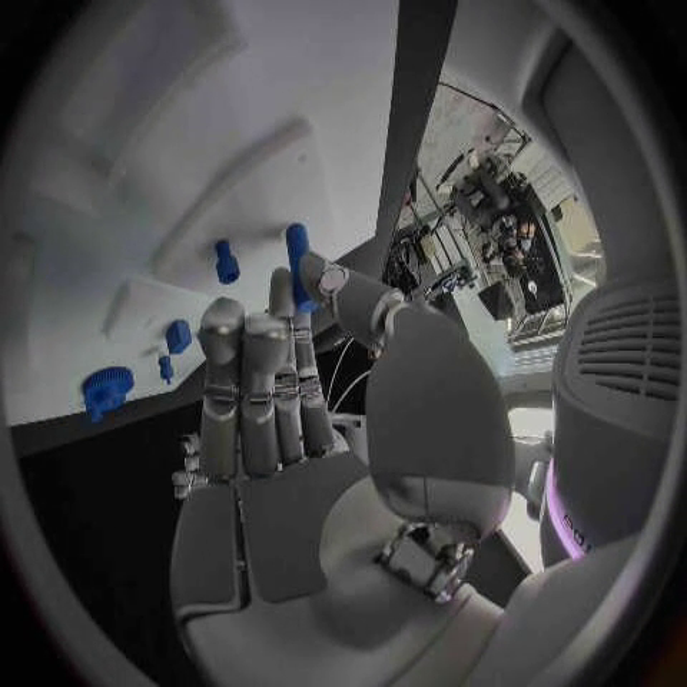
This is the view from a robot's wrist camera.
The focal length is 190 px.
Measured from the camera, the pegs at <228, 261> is 97 mm away.
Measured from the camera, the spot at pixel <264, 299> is 212 mm away.
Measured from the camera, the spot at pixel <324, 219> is 147 mm away.
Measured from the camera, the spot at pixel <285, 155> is 79 mm away.
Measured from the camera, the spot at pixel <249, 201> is 90 mm away.
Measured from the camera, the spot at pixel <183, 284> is 107 mm away.
